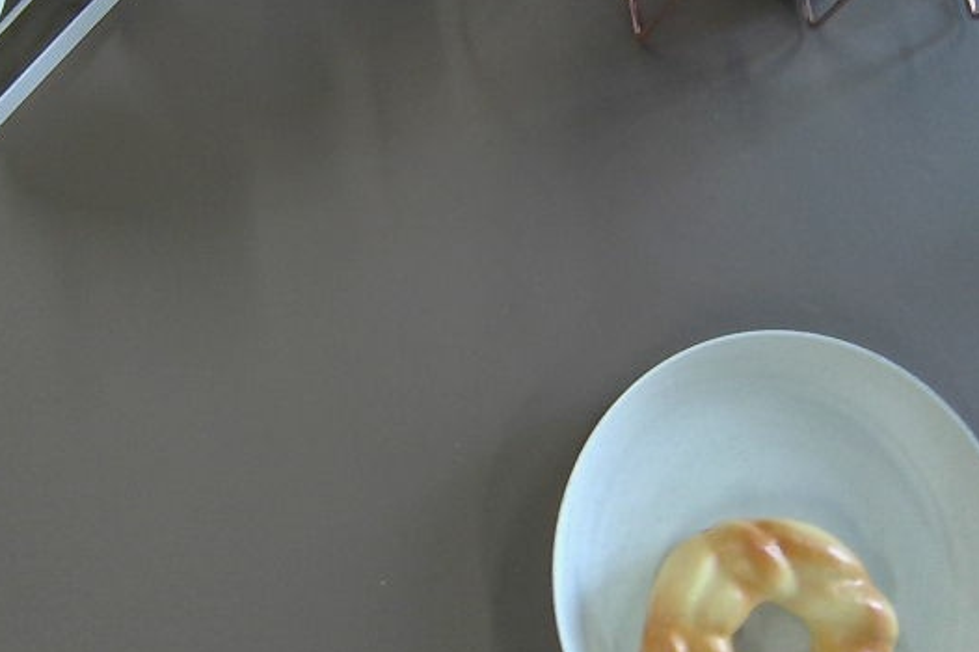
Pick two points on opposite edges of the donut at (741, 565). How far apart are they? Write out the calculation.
Real span ≈ 9.8 cm
Edge pixels: (648, 611), (894, 611)
Span in pixels = 894 - 648 = 246 px
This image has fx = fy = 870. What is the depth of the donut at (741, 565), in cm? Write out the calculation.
Depth = focal length × real span / span in pixels = 870 × 9.8 / 246 = 34.7 cm
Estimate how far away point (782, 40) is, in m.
0.444
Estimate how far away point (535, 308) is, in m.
0.401
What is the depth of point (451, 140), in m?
0.419
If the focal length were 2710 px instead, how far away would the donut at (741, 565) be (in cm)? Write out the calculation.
Depth = focal length × real span / span in pixels = 2710 × 9.8 / 246 = 108.0 cm
